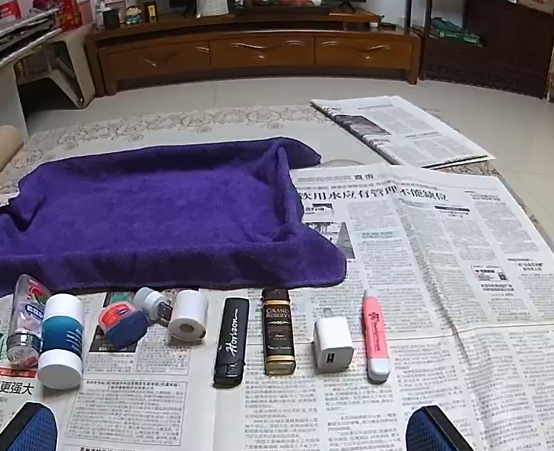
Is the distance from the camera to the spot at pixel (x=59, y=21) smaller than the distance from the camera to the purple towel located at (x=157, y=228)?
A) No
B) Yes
A)
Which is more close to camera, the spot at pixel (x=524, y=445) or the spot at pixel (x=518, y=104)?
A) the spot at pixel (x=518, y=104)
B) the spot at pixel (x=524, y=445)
B)
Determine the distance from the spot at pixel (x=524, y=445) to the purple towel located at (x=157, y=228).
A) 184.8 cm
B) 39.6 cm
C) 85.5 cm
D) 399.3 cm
B)
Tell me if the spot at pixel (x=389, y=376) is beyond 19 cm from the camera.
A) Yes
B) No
A)
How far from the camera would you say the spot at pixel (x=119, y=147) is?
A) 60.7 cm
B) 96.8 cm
A)
